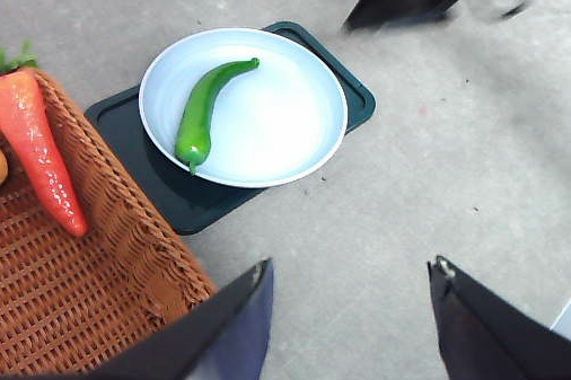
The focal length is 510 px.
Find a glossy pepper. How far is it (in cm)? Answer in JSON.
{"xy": [12, 96], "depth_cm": 39.7}
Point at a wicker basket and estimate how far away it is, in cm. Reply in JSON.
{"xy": [70, 300], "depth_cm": 38.6}
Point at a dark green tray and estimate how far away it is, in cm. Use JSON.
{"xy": [191, 203], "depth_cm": 45.6}
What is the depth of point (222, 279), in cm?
43.2
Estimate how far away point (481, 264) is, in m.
0.502
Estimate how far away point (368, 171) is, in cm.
52.7
